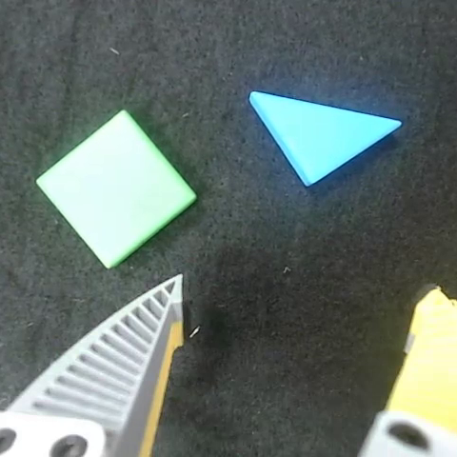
### How wide must the gripper open to fit around the green square, in centimeters?
3.5

### Could you estimate how far the light blue triangle is from the camera, in centimeters?
13.3

### How far is it from the green square at (116, 187) over to the light blue triangle at (325, 136), in centimeters?
6.6

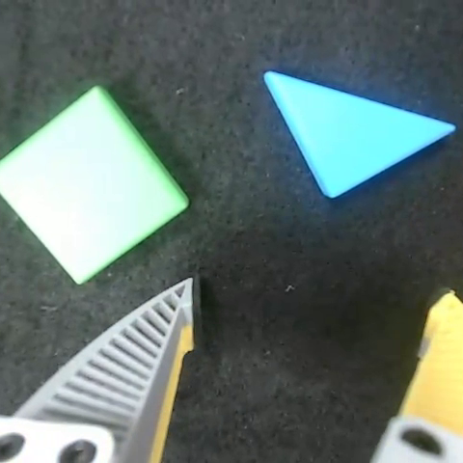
### Could you estimate how far the light blue triangle is from the camera, in centimeters?
10.5

### How far is it from the green square at (86, 183) over to the light blue triangle at (351, 130), in centimeters?
6.5

